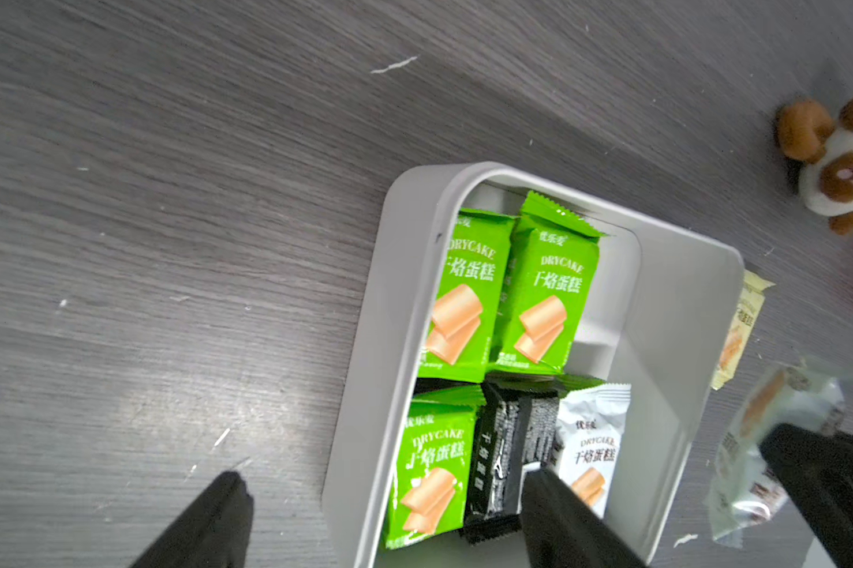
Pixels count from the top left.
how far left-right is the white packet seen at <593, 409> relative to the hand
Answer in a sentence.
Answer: Laterally, the white packet seen at <593, 409> lies away from the gripper tips by 12.3 cm to the right.
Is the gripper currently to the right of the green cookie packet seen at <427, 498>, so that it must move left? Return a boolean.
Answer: false
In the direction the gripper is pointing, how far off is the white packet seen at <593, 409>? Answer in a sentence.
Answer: The fingertips would draw even with the white packet seen at <593, 409> after a forward move of 10.0 cm.
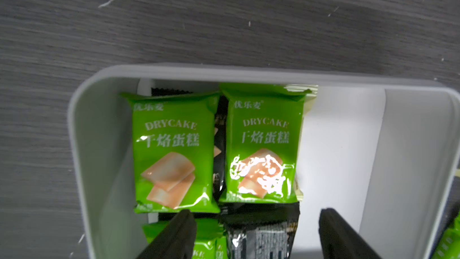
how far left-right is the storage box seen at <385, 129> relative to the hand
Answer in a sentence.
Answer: Laterally, the storage box seen at <385, 129> lies away from the gripper tips by 10.5 cm to the right.
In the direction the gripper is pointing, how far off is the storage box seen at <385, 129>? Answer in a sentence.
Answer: The fingertips would draw even with the storage box seen at <385, 129> after a forward move of 6.5 cm.
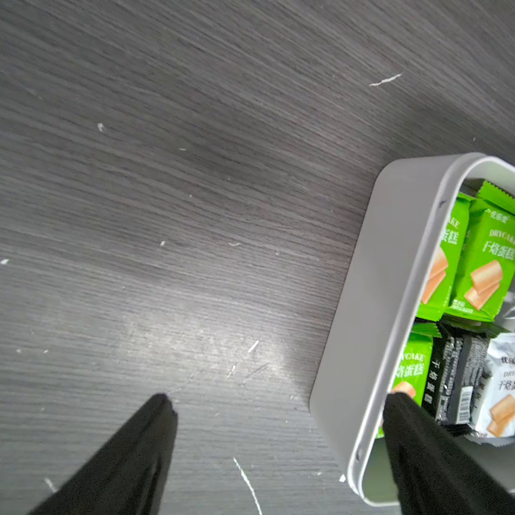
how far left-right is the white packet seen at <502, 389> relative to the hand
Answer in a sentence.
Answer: Laterally, the white packet seen at <502, 389> lies away from the gripper tips by 17.0 cm to the right.
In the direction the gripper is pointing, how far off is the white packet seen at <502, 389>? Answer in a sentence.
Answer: The fingertips would draw even with the white packet seen at <502, 389> after a forward move of 8.2 cm.
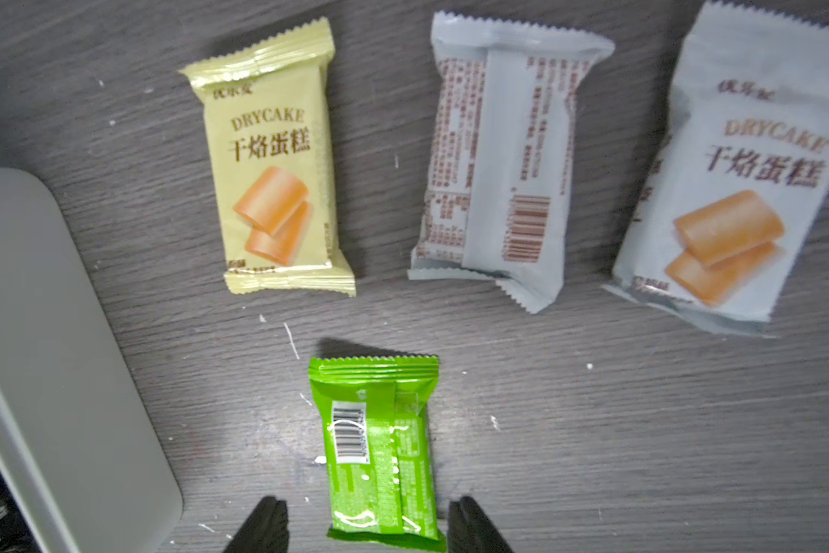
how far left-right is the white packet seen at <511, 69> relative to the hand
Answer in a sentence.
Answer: Laterally, the white packet seen at <511, 69> lies away from the gripper tips by 4.0 cm to the right.
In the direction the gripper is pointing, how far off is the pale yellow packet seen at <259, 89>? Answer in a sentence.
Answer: The fingertips would draw even with the pale yellow packet seen at <259, 89> after a forward move of 8.3 cm.
